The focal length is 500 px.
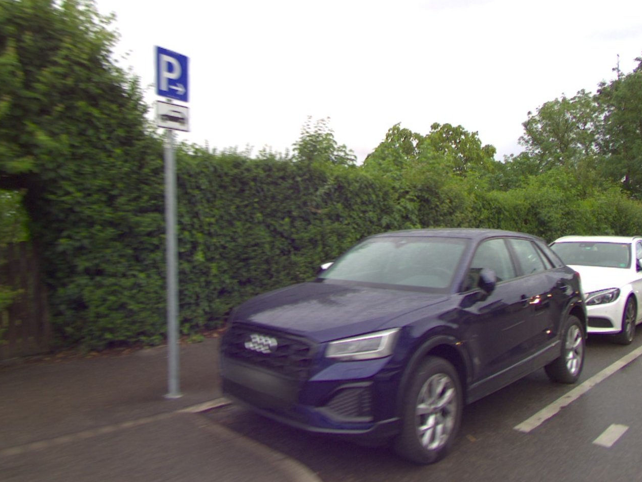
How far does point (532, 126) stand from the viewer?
4677 centimetres

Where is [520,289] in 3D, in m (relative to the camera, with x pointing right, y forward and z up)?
(1.67, 4.35, -0.39)

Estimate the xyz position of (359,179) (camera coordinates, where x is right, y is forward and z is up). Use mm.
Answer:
(657, 8891, 1057)

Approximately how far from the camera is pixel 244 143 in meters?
6.96

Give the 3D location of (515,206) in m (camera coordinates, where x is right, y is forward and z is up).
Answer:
(5.20, 13.85, 0.90)

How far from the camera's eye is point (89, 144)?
5318 millimetres

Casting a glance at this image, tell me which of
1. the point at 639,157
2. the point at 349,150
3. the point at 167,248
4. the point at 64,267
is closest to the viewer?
the point at 64,267

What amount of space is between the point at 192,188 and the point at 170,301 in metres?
1.41

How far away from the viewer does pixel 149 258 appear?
5909 millimetres

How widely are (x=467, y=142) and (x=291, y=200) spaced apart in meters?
28.1

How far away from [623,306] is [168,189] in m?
6.07

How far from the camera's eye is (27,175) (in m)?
5.10

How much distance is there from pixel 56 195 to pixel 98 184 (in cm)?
45

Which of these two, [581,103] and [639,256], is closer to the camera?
[639,256]

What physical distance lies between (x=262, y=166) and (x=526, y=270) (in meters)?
3.92

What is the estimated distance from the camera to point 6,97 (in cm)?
457

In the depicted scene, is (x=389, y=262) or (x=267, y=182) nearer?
(x=389, y=262)

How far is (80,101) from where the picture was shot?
514cm

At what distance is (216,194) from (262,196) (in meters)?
0.79

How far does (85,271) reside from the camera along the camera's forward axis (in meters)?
5.61

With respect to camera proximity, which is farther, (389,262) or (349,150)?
(349,150)

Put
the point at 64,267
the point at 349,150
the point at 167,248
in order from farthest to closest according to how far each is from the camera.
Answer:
the point at 349,150
the point at 167,248
the point at 64,267

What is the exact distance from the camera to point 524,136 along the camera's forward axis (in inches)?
1889
